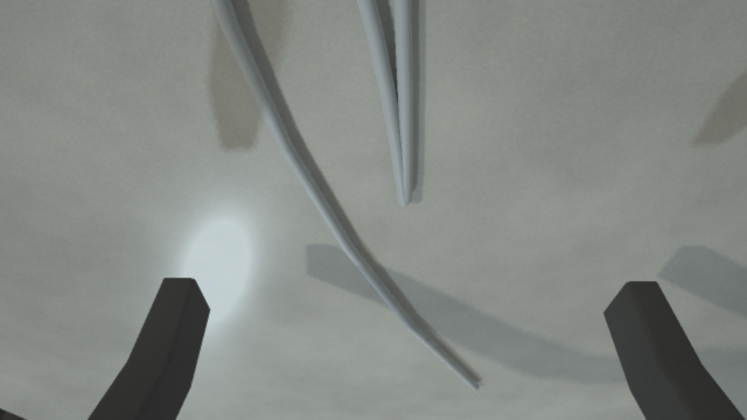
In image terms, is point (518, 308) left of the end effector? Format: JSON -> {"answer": false}
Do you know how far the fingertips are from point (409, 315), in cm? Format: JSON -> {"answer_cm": 5.9}
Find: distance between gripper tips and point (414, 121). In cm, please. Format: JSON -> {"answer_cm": 4.5}
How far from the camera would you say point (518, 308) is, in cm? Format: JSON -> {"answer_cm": 17.9}
